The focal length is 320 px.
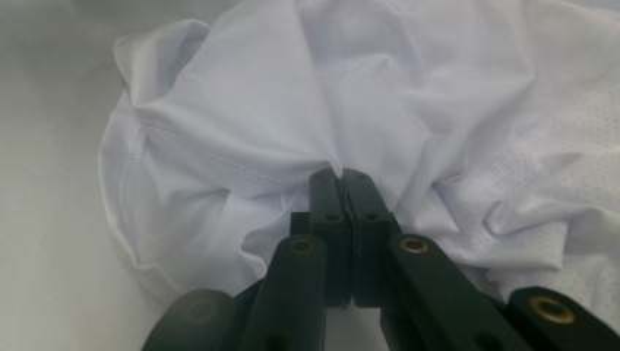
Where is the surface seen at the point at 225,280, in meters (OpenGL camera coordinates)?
(-0.025, -0.031, -0.094)

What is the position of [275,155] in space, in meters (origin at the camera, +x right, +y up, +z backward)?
(-0.011, 0.006, -0.099)

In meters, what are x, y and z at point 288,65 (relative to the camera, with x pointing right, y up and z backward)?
(-0.007, 0.040, -0.114)

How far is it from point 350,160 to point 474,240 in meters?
0.047

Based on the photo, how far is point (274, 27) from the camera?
12.2 cm

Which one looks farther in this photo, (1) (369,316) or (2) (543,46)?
(2) (543,46)

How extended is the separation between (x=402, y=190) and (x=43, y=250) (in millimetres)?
137

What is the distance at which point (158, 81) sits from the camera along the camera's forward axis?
0.131 metres

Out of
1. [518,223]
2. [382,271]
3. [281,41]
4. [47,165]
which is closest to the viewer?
[382,271]

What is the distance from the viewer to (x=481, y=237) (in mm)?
99

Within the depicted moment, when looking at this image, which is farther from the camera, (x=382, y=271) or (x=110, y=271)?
(x=110, y=271)

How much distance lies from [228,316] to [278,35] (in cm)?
10.2

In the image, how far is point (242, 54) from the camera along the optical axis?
0.119 metres

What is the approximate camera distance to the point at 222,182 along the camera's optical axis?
0.108 m

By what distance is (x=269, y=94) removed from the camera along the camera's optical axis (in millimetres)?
110

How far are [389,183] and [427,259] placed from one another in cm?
4.4

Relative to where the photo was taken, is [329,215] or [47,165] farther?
[47,165]

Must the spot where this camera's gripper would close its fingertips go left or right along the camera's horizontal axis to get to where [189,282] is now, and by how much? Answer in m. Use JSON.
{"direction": "left", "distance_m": 0.044}

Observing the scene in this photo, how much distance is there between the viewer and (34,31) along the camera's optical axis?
17.7 centimetres

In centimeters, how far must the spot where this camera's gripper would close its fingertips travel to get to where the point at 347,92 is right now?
4.4

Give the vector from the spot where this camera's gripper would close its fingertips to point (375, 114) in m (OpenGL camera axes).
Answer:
(0.016, 0.029, -0.006)

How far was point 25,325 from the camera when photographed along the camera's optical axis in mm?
110

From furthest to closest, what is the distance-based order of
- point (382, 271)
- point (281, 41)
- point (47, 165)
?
point (47, 165)
point (281, 41)
point (382, 271)

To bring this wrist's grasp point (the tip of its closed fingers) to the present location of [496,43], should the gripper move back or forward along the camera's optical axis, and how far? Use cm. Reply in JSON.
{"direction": "forward", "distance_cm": 3.1}

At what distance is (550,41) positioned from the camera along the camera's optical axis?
0.146 m

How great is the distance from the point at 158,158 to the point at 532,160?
131 millimetres
